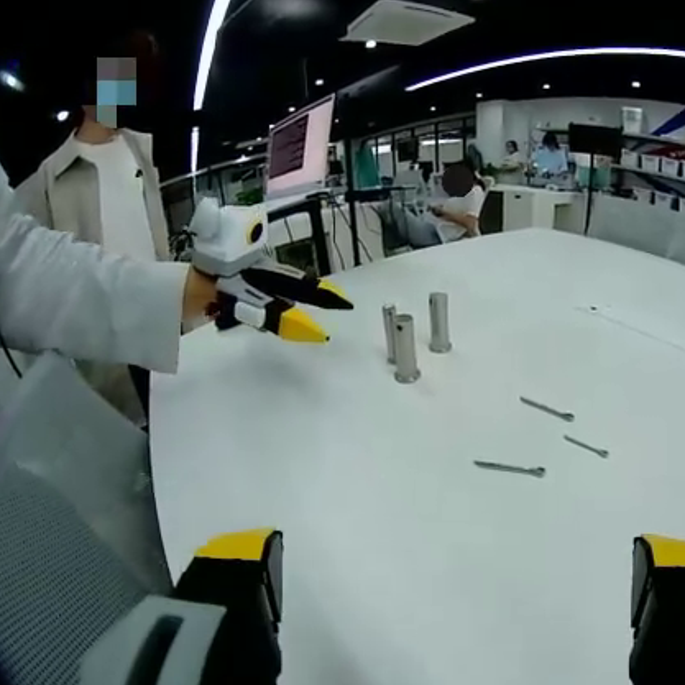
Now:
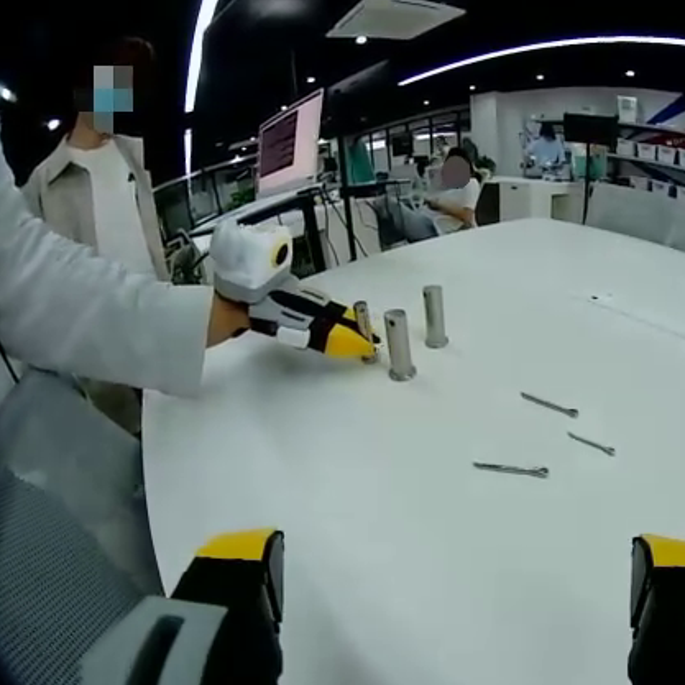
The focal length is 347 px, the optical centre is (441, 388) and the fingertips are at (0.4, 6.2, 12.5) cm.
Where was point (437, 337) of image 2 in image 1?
[441, 342]
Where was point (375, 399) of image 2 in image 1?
[379, 400]
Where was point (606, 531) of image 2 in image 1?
[599, 529]
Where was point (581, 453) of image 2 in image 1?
[577, 455]
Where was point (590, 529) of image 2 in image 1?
[585, 531]
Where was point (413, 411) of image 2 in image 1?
[415, 412]
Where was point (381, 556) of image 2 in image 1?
[384, 547]
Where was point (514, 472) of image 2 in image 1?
[513, 471]
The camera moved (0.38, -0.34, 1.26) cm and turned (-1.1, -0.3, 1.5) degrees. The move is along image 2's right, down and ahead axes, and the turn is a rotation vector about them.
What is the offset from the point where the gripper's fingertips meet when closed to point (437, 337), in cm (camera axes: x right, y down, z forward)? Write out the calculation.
Same point in image 1: (441, 342)
Lens distortion: small
Without the rotation = (441, 342) rotated by (1.1, 0.3, -1.5) degrees = (442, 335)
Shift in x = 442 - 437 = 5 px, too small to triangulate
Depth: about 36.5 cm
Right of the camera = (x - centre x) * depth / focal length = (437 - 441) * 36.5 / 347 = -0.4 cm
Down from the camera = (y - centre y) * depth / focal length = (337 - 388) * 36.5 / 347 = -5.4 cm
Offset = (right, down, depth) - fingertips = (-0.4, -5.4, 36.5) - (0.4, 6.2, 12.5) = (-0.8, -11.6, 24.0) cm
Would closing now pinch that exact spot? no
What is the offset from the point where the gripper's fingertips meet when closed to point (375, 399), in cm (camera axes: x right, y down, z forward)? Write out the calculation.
Same point in image 1: (379, 400)
Lens distortion: small
Without the rotation = (379, 400) rotated by (1.1, 0.3, -1.5) degrees = (381, 395)
Shift in x = 381 - 375 = 6 px, too small to triangulate
Depth: about 30.4 cm
Right of the camera = (x - centre x) * depth / focal length = (375 - 441) * 30.4 / 347 = -5.8 cm
Down from the camera = (y - centre y) * depth / focal length = (399 - 388) * 30.4 / 347 = 1.0 cm
Offset = (right, down, depth) - fingertips = (-5.8, 1.0, 30.4) - (0.4, 6.2, 12.5) = (-6.2, -5.2, 17.9) cm
Would closing now pinch that exact spot? no
